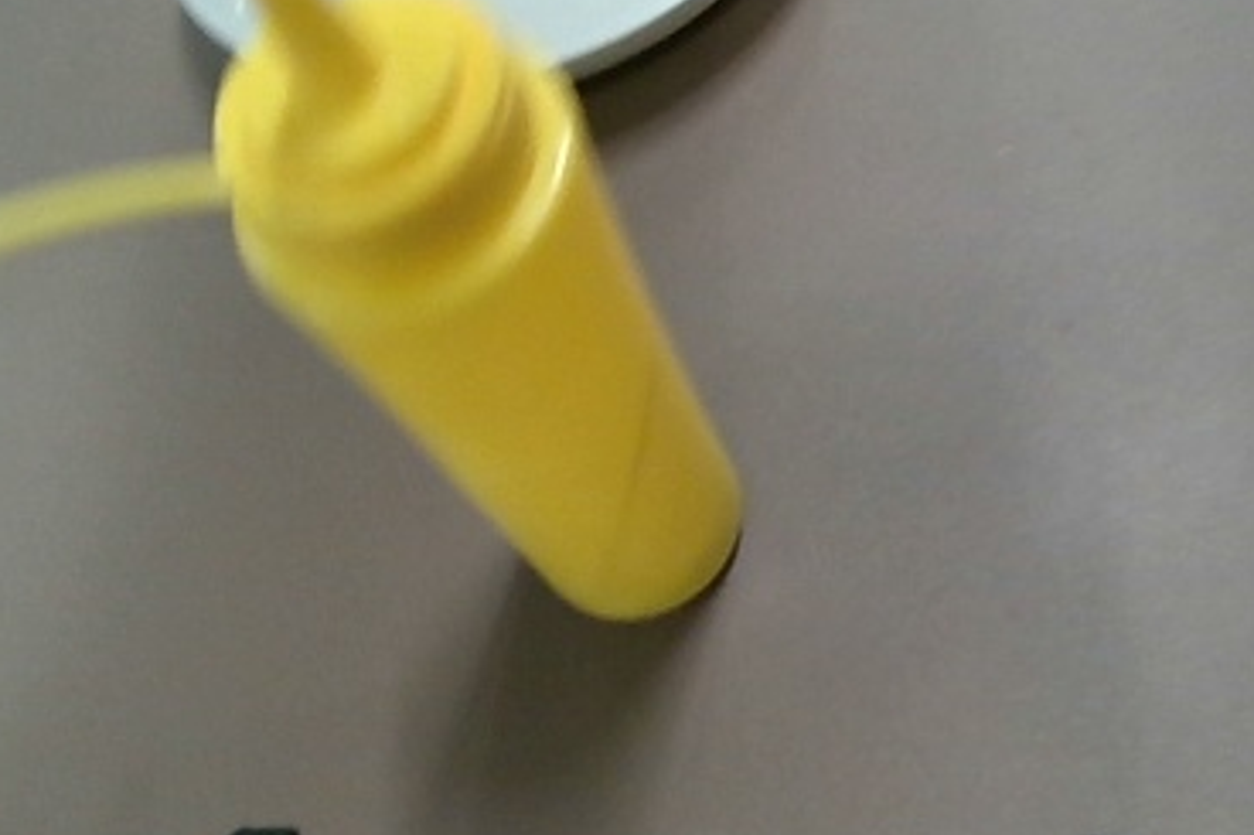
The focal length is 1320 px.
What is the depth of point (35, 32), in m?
0.390
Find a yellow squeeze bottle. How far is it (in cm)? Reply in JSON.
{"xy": [414, 178], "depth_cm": 15.1}
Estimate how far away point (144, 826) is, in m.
0.270
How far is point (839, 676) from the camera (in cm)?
26.4
